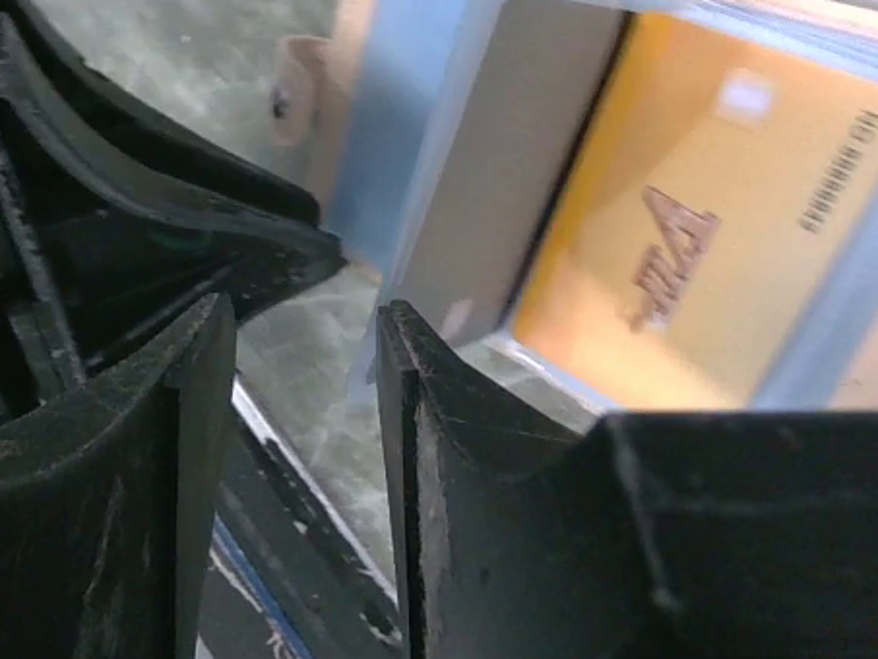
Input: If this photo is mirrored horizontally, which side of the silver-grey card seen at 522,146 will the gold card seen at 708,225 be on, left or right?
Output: left
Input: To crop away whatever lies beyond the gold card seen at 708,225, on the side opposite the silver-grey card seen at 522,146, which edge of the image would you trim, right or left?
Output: right
